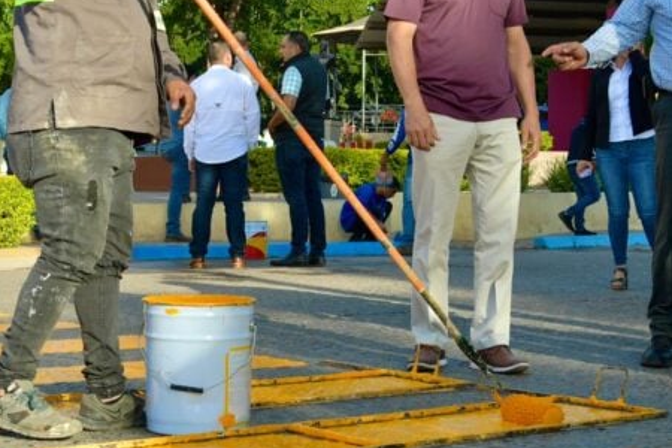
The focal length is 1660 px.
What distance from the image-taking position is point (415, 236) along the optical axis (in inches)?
291

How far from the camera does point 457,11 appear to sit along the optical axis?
7335mm

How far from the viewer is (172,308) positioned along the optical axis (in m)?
5.49

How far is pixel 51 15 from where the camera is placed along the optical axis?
5415mm

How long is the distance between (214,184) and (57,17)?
9.00m

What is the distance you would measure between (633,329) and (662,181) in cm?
193

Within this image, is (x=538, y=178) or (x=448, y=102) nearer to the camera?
(x=448, y=102)

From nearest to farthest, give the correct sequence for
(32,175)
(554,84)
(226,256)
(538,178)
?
(32,175) < (226,256) < (538,178) < (554,84)

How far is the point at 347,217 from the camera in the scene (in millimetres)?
17002

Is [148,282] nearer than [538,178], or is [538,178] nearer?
[148,282]

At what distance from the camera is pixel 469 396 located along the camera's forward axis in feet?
22.0

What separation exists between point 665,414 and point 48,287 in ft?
7.64

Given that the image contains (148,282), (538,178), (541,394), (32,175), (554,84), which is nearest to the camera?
(32,175)

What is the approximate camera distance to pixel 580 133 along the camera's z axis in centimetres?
1330

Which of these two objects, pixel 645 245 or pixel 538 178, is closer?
pixel 645 245

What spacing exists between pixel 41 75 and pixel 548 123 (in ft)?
126

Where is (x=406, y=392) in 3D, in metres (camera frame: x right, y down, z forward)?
(0.28, 0.67, 6.64)

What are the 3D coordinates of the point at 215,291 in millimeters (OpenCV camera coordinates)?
(-851, 481, 11769)

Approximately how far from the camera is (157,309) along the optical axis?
216 inches

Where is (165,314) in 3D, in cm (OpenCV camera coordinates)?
(-56, 30, 547)

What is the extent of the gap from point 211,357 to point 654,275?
114 inches

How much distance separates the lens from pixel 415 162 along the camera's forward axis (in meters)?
7.48

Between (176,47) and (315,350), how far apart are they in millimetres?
41423
